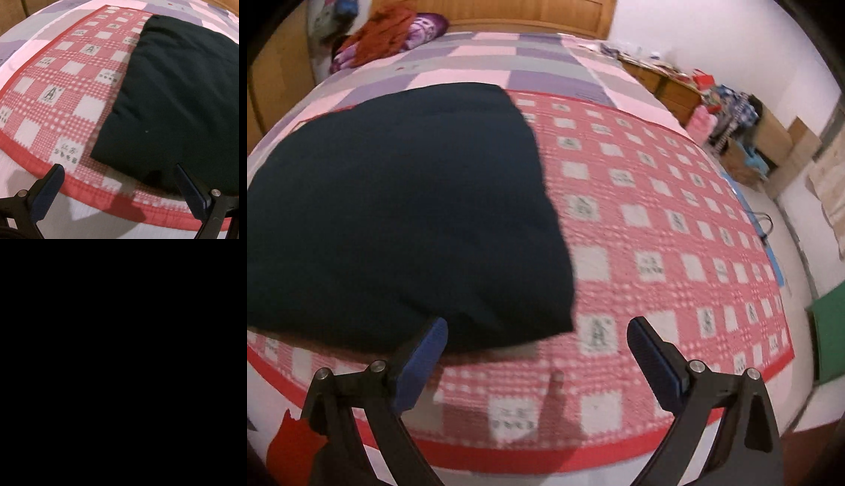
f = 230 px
Prompt: please estimate depth for point (573, 426)
Response: That's 16.9 cm.

Prompt: At what distance from the camera does the garment seen at (404, 209) appear?
Response: Roughly 14.4 cm from the viewpoint.

Prompt: distance from camera to point (387, 197)?
Response: Close to 14.5 cm.

Prompt: How far does the camera sit from point (698, 166)?
Response: That's 47.5 cm.

Prompt: Which is closest to the camera between point (566, 331) and point (602, 236)?
Response: Point (566, 331) is nearer.

Prompt: Which of point (385, 266) and point (541, 444) is at the front, depth-wise?
Response: It's point (385, 266).

Prompt: Distance from the garment seen at (404, 209) to point (566, 331)?
Response: Around 14.6 cm, point to point.

